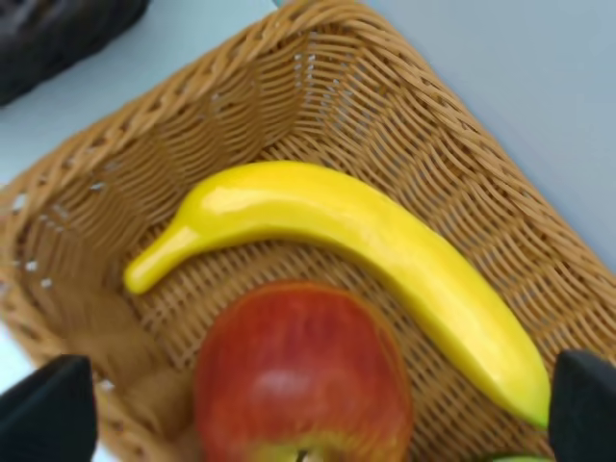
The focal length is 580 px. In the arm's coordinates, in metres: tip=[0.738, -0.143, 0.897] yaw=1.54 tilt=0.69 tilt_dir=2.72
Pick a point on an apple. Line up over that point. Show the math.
Apple: at (300, 374)
Where the gripper would land: (264, 382)
Gap right in the image ≈ 0.011 m
Gap up in the image ≈ 0.002 m
Image right, in the arm's axes = (cos(yaw), sin(yaw)) = (cos(1.54), sin(1.54)) = (0.031, 1.000)
Image up, in the arm's axes = (-sin(yaw), cos(yaw)) = (-1.000, 0.031)
Move = gap right · image right + gap up · image up = 0.011 · (0.031, 1.000) + 0.002 · (-1.000, 0.031) = (-0.002, 0.011) m
Target = tip + move = (0.738, -0.143) + (-0.002, 0.011) = (0.736, -0.132) m
Length of the move = √((-0.002)² + 0.011²) = 0.011 m
Lined up before the move (within 0.02 m)? 0.011 < 0.02, so yes
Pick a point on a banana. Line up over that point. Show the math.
Banana: at (281, 199)
Where the gripper would land: (264, 382)
Gap right in the image ≈ 0.018 m
Gap up in the image ≈ 0.073 m
Image right, in the arm's axes = (cos(yaw), sin(yaw)) = (cos(1.54), sin(1.54)) = (0.031, 1.000)
Image up, in the arm's axes = (-sin(yaw), cos(yaw)) = (-1.000, 0.031)
Move = gap right · image right + gap up · image up = 0.018 · (0.031, 1.000) + 0.073 · (-1.000, 0.031) = (-0.072, 0.020) m
Target = tip + move = (0.738, -0.143) + (-0.072, 0.020) = (0.666, -0.123) m
Length of the move = √((-0.072)² + 0.020²) = 0.075 m
Lined up before the move (within 0.02 m)? 0.075 ≥ 0.02, so no
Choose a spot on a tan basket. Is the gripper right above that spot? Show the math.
Tan basket: at (320, 84)
Where the gripper would land: (264, 382)
Gap right in the image ≈ 0.039 m
Gap up in the image ≈ 0.133 m
Image right, in the arm's axes = (cos(yaw), sin(yaw)) = (cos(1.54), sin(1.54)) = (0.031, 1.000)
Image up, in the arm's axes = (-sin(yaw), cos(yaw)) = (-1.000, 0.031)
Move = gap right · image right + gap up · image up = 0.039 · (0.031, 1.000) + 0.133 · (-1.000, 0.031) = (-0.132, 0.043) m
Target = tip + move = (0.738, -0.143) + (-0.132, 0.043) = (0.606, -0.100) m
Length of the move = √((-0.132)² + 0.043²) = 0.139 m
Lined up (within 0.02 m)? 0.139 ≥ 0.02, so no
